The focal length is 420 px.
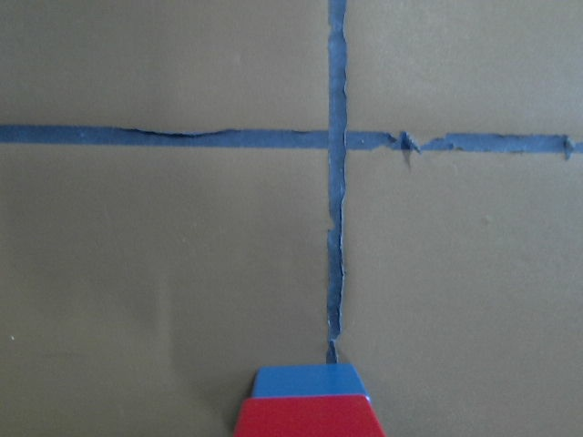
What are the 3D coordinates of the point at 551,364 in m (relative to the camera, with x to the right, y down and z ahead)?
(0.140, 0.078, 0.228)

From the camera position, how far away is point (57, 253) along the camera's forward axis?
0.22m

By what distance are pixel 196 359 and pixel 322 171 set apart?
120 mm

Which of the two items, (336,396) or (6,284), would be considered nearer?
(336,396)

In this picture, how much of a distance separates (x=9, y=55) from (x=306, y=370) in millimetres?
229

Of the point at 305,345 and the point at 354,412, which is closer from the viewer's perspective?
the point at 354,412

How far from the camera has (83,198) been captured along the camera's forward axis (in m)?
0.22

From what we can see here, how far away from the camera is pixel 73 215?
223 mm

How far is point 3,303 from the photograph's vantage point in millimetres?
221

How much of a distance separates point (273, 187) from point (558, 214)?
156 millimetres

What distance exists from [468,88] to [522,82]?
30 millimetres

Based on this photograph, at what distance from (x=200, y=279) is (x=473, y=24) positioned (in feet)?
0.67

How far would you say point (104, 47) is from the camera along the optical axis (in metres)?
0.23

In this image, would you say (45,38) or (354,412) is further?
(45,38)

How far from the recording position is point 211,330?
0.22 metres

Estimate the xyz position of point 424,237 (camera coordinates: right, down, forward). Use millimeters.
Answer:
(71, 9, 228)

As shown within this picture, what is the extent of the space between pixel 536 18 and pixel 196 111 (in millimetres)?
195

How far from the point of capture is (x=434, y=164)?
0.23 meters

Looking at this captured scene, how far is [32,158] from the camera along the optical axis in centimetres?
22.4

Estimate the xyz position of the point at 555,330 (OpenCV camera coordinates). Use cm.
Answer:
(14.2, 5.9, 22.8)

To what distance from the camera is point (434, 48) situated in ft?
0.76
